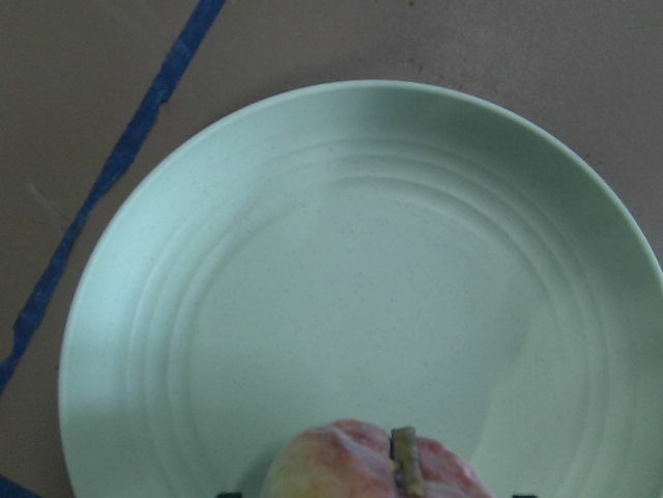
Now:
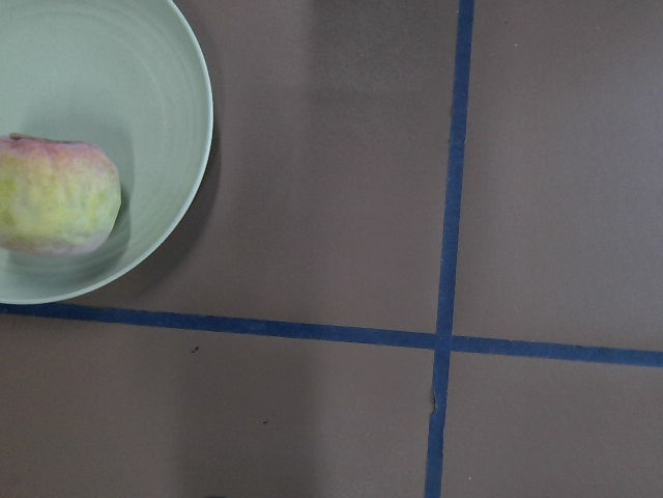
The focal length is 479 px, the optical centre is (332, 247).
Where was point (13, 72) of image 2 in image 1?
[351, 267]
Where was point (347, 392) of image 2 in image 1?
out of view
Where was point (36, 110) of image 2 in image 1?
[361, 341]
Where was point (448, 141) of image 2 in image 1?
out of view
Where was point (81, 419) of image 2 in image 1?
out of view
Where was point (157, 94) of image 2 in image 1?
[561, 409]
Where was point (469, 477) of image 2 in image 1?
out of view
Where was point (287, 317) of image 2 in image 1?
out of view
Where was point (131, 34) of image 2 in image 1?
[556, 295]
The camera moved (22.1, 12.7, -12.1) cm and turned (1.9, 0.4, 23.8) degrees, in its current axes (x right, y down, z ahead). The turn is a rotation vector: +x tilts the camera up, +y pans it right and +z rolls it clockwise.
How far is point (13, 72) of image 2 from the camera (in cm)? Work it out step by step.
Match in image 1: (351, 267)
Lens distortion: small
Corrected for the turn = (351, 267) rotated by (-1.9, -0.4, -23.8) degrees = (357, 274)
Parallax in x = 357 - 13 = 344 px
Pixels from centre = 357 - 332 = 25 px
Depth = (focal length * move right - pixels from centre * move ahead) / parallax = (479 * 22.1 - 25 * (-12.1)) / 344 = (10585.9 - (-302.5)) / 344 = 10888.4 / 344 = 31.7 cm
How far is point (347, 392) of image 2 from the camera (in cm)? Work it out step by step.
Match in image 1: out of view, so can't triangulate
Estimated depth ~ 30.8 cm
